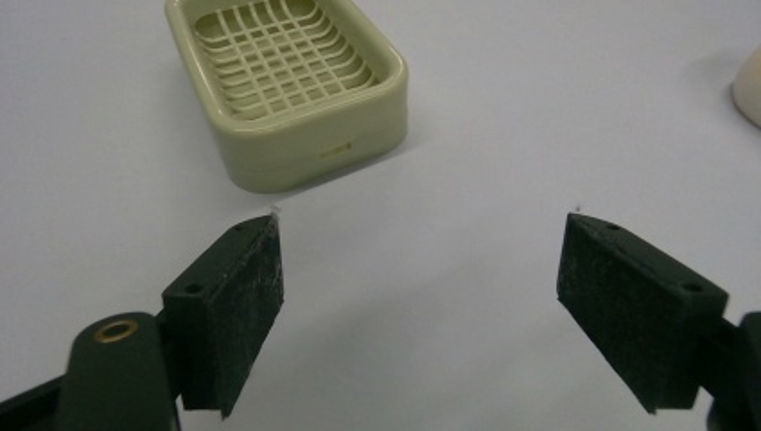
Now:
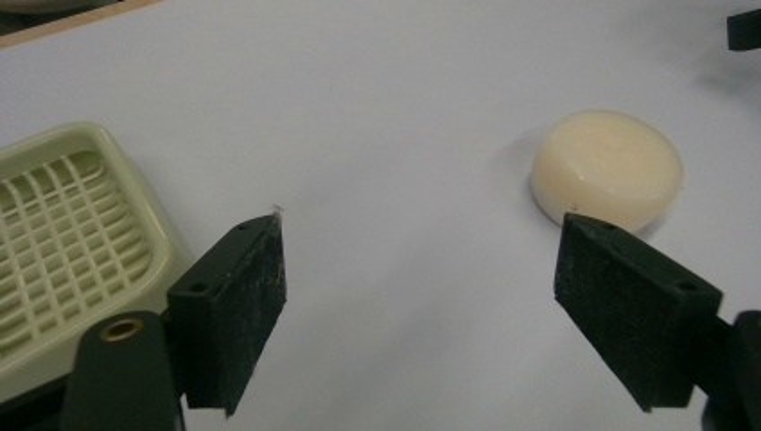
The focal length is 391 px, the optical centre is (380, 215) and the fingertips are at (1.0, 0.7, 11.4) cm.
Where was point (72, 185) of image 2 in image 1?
[284, 22]
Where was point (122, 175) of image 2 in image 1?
[351, 14]
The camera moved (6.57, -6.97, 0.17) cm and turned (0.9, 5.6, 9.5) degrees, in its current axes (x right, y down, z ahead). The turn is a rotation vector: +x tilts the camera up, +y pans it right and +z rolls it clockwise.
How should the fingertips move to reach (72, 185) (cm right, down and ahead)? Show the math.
In image 1: (284, 22)
Lens distortion: small
Corrected for the turn = (284, 22) rotated by (-0.9, -5.6, -9.5) degrees = (212, 45)
Shift in x = 212 - 72 = 140 px
Pixels from centre = 212 - 380 = -168 px
Depth = (focal length × move right - pixels from centre × move ahead) / shift = (391 × 6.57 - (-168) × 0.17) / 140 = (2568.87 - (-28.56)) / 140 = 2597.43 / 140 = 18.6 cm
Right of the camera ≈ -14.8 cm
Down from the camera ≈ -1.4 cm
Offset = (right, down, depth) - fingertips = (-14.8, -1.4, 18.6) - (1.0, 0.7, 11.4) = (-15.8, -2.1, 7.2) cm
Would closing now pinch that exact spot? no
